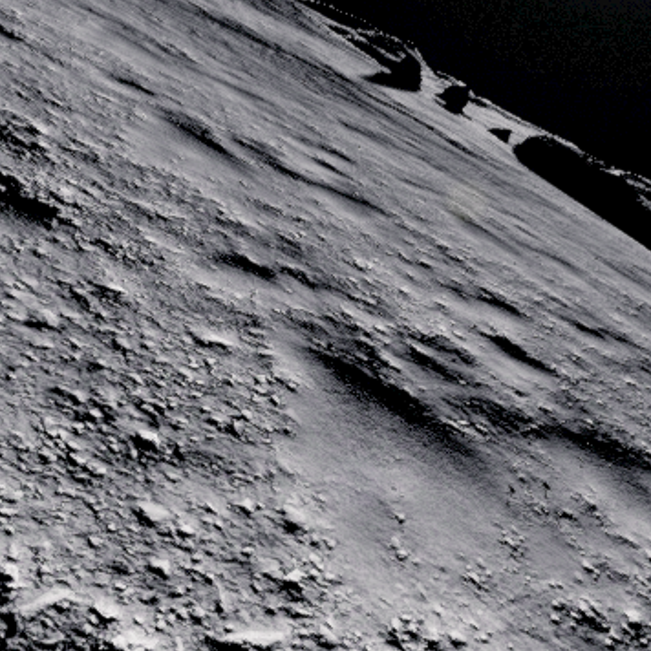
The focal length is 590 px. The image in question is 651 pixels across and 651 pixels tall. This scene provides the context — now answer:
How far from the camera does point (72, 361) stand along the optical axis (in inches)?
101

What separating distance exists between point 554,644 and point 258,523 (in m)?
1.24

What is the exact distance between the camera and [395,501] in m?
2.55

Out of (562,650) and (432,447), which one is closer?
(562,650)

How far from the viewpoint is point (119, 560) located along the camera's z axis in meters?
1.86

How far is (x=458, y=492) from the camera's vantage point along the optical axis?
9.13 feet

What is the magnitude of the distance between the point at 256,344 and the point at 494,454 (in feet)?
4.79

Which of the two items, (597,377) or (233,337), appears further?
(597,377)

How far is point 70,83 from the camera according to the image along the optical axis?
6.04 metres

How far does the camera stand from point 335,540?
2.24m

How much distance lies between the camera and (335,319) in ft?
12.8

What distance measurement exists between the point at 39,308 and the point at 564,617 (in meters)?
2.61

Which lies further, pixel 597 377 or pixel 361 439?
pixel 597 377

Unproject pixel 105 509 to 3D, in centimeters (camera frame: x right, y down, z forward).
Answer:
(-68, 58, 200)

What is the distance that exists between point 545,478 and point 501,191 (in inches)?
429

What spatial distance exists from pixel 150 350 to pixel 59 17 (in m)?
7.61

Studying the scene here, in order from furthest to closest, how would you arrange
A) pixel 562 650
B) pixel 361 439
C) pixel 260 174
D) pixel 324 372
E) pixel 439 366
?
pixel 260 174
pixel 439 366
pixel 324 372
pixel 361 439
pixel 562 650

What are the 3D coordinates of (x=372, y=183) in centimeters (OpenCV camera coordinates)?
(68, -194, 798)

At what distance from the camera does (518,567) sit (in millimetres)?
2477

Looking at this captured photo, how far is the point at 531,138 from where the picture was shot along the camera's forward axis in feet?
90.5

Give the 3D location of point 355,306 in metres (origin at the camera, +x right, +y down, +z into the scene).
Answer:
(0.24, -0.14, 4.24)

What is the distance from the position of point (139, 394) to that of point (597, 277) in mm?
8512

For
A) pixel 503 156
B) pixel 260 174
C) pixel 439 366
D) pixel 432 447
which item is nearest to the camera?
pixel 432 447
